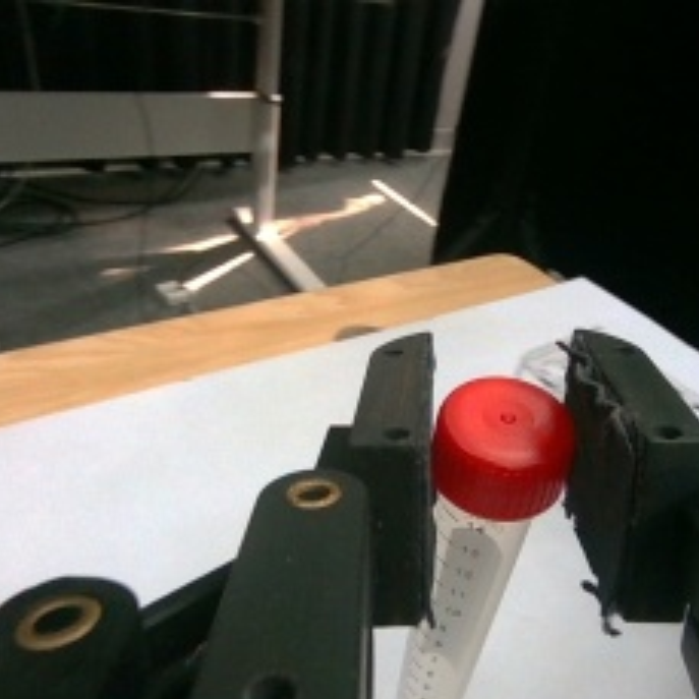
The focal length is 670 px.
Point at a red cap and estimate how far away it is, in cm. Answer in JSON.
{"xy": [505, 428], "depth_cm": 9.1}
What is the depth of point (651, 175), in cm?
123.8
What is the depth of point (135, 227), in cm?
178.0
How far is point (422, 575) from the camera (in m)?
0.07
